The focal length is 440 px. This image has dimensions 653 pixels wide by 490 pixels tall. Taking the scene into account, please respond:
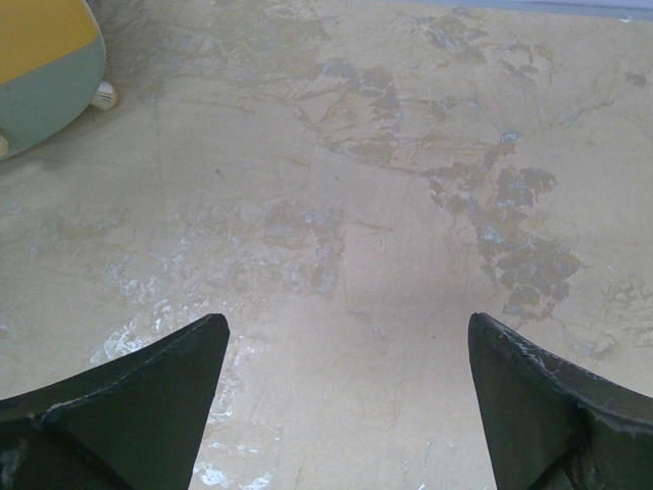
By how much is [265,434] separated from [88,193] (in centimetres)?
25.8

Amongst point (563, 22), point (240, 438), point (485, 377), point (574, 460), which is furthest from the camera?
point (563, 22)

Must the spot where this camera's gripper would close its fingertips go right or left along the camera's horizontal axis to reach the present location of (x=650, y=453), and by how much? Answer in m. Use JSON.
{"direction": "right", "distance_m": 0.033}

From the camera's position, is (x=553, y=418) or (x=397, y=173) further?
(x=397, y=173)

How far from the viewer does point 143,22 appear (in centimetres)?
43.2

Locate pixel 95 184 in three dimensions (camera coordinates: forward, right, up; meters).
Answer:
(0.405, -0.201, 0.053)

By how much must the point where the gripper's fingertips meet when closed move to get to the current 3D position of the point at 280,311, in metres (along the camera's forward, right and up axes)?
(0.239, -0.047, -0.033)

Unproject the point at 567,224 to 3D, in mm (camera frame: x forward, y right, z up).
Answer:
(402, 233, 20)

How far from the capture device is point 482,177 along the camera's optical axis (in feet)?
1.34

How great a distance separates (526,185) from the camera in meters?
0.41

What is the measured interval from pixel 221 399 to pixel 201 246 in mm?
131

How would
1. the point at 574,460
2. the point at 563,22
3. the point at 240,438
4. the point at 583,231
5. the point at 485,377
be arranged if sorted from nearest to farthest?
1. the point at 574,460
2. the point at 485,377
3. the point at 240,438
4. the point at 583,231
5. the point at 563,22

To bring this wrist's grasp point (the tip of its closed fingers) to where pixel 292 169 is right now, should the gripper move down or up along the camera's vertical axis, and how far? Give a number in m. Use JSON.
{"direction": "up", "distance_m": 0.094}

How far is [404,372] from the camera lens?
1.243 ft

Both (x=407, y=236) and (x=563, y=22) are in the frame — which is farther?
(x=563, y=22)

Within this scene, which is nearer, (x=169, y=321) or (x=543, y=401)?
(x=543, y=401)

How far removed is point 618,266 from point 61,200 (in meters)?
0.51

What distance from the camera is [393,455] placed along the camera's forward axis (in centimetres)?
36.7

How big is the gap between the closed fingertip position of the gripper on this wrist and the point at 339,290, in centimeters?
24.3

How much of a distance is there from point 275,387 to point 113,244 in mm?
186

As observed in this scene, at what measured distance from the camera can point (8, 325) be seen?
15.13 inches

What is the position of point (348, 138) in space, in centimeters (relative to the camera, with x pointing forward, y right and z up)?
(41.4, 2.2, 10.0)

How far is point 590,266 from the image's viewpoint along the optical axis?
39.5 centimetres

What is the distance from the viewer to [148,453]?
0.10 m

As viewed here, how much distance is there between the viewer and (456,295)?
39.0cm

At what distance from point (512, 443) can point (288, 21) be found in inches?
17.09

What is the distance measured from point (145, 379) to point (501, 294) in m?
0.36
